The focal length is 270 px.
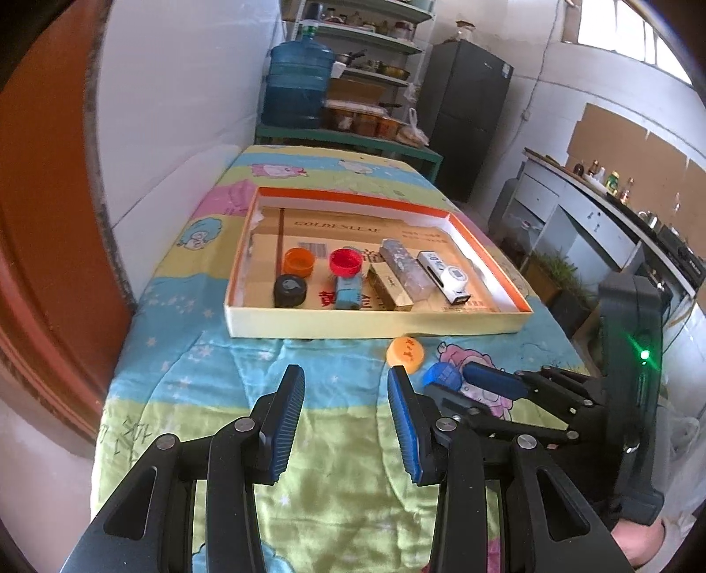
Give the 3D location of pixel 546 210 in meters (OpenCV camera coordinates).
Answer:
(1.055, -0.488, 1.109)

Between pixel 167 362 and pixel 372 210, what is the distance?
1.081 feet

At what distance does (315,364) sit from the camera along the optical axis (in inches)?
7.64

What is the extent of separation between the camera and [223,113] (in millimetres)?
387

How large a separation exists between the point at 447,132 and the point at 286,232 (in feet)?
6.919

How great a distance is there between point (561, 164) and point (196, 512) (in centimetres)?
231.8

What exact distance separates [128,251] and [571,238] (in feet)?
5.997

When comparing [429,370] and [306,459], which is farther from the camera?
[429,370]

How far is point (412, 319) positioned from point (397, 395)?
121 millimetres

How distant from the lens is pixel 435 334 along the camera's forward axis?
23.7 centimetres

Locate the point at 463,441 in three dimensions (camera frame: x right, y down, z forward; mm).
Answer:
(35, 42, 69)

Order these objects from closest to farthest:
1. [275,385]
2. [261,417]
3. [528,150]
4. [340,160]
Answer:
[261,417]
[275,385]
[340,160]
[528,150]

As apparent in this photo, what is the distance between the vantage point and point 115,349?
0.507 ft

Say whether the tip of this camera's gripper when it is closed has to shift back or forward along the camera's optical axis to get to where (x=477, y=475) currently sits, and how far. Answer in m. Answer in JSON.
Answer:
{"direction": "back", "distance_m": 0.076}

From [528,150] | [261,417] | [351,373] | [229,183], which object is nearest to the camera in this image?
[261,417]

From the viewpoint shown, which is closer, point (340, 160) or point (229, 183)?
point (229, 183)

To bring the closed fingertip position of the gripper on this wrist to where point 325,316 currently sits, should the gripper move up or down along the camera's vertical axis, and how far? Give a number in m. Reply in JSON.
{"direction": "up", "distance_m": 0.025}

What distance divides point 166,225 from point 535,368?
43.1 centimetres

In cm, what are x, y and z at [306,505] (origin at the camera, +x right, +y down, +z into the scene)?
(-2.3, 11.5, 12.2)

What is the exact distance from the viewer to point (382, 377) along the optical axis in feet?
0.653

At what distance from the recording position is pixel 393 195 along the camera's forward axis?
49.9cm

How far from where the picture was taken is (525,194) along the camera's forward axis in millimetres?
1240

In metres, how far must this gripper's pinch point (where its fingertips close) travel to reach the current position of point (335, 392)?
0.059

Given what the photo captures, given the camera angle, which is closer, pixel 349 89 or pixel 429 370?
pixel 429 370

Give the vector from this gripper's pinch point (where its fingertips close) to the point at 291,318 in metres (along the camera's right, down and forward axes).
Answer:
(-0.039, -0.024, 0.058)

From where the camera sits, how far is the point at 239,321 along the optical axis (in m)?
0.183

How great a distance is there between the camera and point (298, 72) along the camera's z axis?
75.9cm
